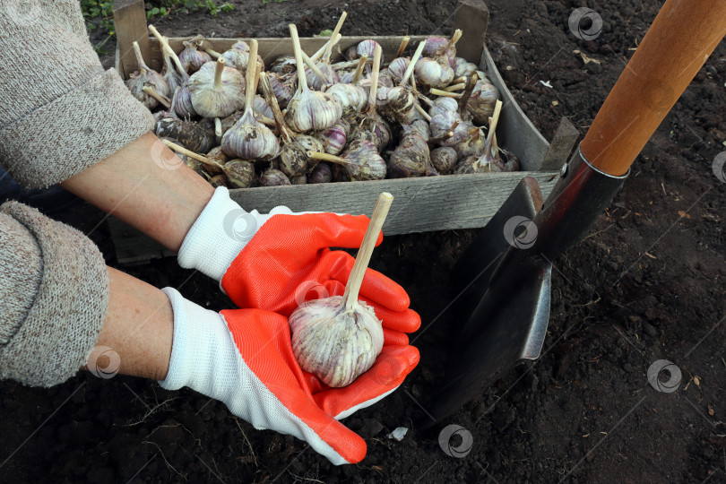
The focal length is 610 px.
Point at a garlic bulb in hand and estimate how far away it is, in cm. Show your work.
Location: (341, 323)
Opposite edges: (321, 380), (385, 194)
Apparent span = √((385 − 321)² + (380 − 194)²) = 197 px
Physical span ≈ 13.4 cm
Depth = focal length × physical span ÷ apparent span = 610 × 13.4 ÷ 197 = 41.5 cm
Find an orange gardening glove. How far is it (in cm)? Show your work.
Location: (274, 375)
Opposite edges: (174, 338), (367, 404)
Apparent span = √((367 − 174)² + (404 − 338)²) = 204 px
Physical span ≈ 13.8 cm
Depth = focal length × physical span ÷ apparent span = 610 × 13.8 ÷ 204 = 41.3 cm
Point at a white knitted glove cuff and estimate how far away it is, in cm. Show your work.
Location: (220, 234)
Opposite edges: (185, 268), (282, 206)
Apparent span = √((282 − 185)² + (268 − 206)²) = 115 px
Physical span ≈ 8.9 cm
Depth = focal length × physical span ÷ apparent span = 610 × 8.9 ÷ 115 = 47.2 cm
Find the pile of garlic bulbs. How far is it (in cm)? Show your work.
Location: (324, 112)
Opposite edges: (133, 93), (496, 120)
Apparent span = √((496 − 133)² + (120 − 93)²) = 364 px
Physical span ≈ 35.8 cm
Depth = focal length × physical span ÷ apparent span = 610 × 35.8 ÷ 364 = 60.0 cm
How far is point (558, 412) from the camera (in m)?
0.50
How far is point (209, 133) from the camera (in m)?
0.58
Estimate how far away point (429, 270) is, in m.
0.59
